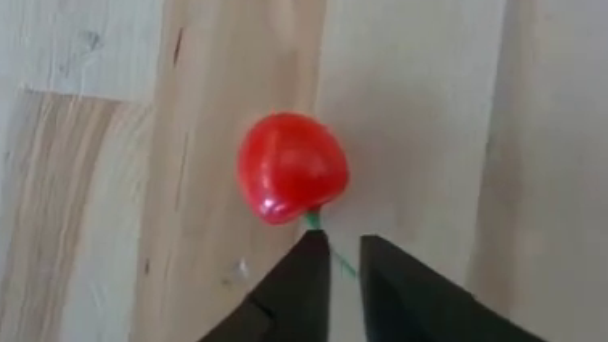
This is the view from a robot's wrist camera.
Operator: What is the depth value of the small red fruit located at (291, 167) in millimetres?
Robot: 120
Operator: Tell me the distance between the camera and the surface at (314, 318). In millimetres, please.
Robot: 70
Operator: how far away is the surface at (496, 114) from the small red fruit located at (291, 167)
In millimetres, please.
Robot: 52
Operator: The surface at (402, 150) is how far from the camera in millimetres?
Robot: 131
